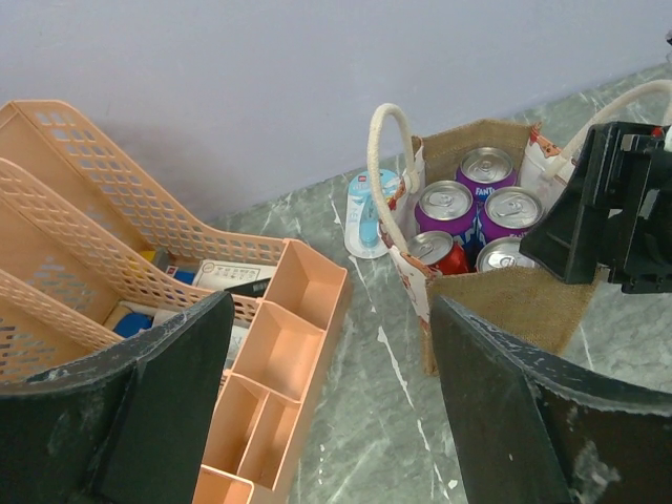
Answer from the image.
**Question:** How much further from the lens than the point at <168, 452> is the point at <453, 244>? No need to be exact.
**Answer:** Along the optical axis, the point at <453, 244> is offset behind the point at <168, 452> by 0.29 m.

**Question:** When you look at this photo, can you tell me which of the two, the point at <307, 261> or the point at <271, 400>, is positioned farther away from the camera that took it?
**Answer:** When the point at <307, 261> and the point at <271, 400> are compared by camera distance, the farther is the point at <307, 261>.

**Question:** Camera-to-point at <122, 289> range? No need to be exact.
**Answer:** In camera coordinates, the point at <122, 289> has a depth of 0.54 m.

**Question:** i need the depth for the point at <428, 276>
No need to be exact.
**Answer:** The depth of the point at <428, 276> is 0.33 m.

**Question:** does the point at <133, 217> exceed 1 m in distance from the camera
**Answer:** No.

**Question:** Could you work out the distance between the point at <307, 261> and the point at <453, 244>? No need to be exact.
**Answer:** A straight line from the point at <307, 261> to the point at <453, 244> would be 0.18 m long.

